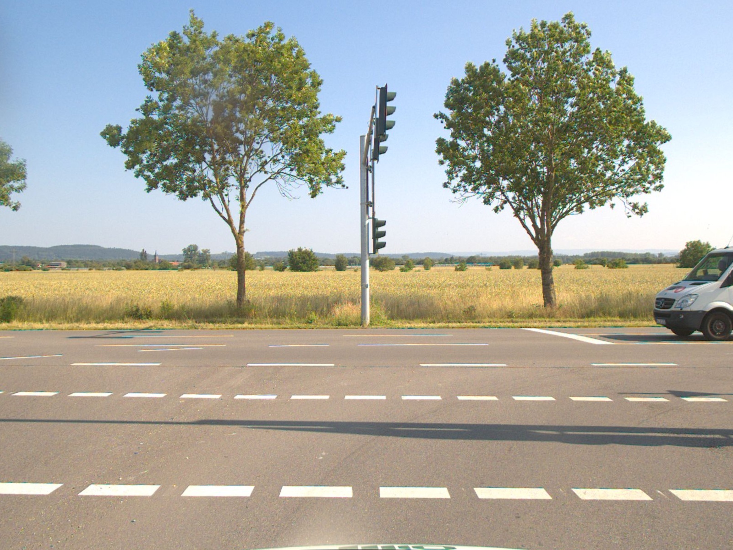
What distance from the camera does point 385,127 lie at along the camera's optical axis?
745 inches

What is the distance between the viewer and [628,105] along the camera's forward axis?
1257 inches

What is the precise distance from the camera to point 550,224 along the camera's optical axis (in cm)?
3470

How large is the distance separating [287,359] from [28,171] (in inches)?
1065

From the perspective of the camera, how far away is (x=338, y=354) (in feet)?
47.5

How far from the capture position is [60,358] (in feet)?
45.3

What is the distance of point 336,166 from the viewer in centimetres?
3585

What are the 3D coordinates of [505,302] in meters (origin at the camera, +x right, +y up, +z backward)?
(6.99, -1.32, -37.32)

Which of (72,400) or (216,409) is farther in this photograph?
(72,400)

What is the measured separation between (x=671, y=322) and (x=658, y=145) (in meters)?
17.2

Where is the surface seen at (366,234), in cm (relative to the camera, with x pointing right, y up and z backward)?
(-1, 131, -2505)

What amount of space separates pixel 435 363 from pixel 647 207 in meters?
24.4

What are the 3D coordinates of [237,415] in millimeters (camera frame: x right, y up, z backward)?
(-1403, -1451, -7995)

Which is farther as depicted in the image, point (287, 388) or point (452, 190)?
point (452, 190)

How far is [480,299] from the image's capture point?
37401mm

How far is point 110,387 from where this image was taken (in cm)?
984

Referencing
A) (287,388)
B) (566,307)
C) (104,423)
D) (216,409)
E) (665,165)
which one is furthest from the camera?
(566,307)

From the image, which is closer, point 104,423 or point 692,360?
point 104,423

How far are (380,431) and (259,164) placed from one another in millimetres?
29189

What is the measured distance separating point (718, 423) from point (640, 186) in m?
24.2

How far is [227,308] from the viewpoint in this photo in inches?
1303

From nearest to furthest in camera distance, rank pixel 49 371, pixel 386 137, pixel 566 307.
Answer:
pixel 49 371 → pixel 386 137 → pixel 566 307

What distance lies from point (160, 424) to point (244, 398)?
1748mm
